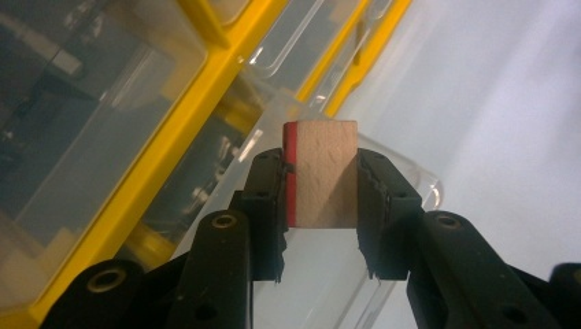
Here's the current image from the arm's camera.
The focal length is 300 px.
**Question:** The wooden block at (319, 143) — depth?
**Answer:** It's 9 cm away.

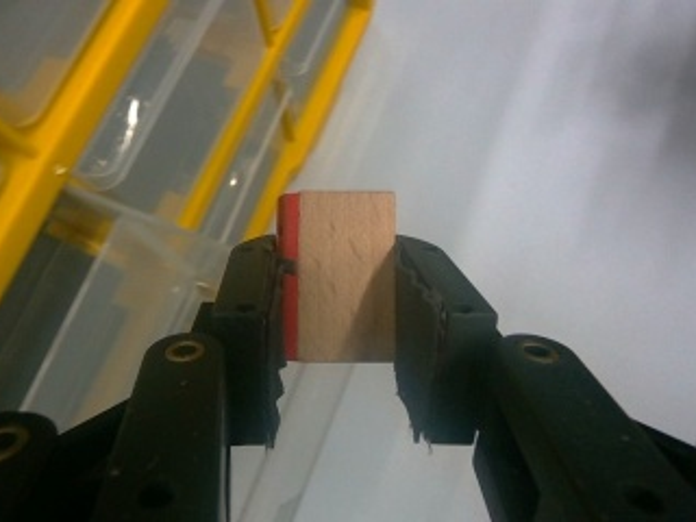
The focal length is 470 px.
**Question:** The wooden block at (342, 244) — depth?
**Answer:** It's 9 cm away.

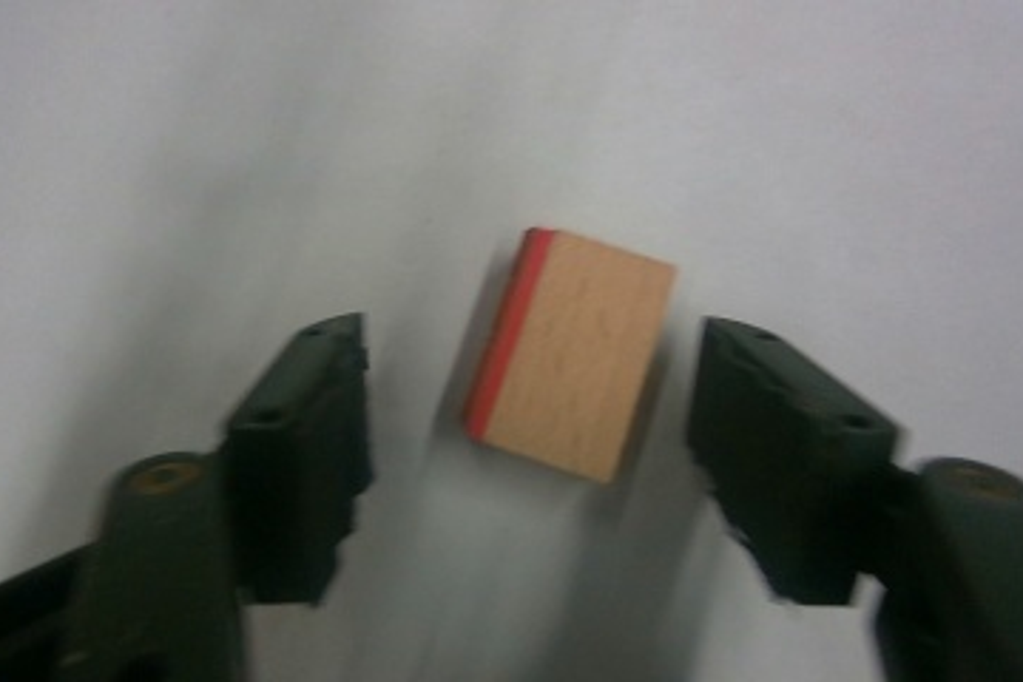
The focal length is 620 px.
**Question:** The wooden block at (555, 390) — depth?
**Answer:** It's 9 cm away.

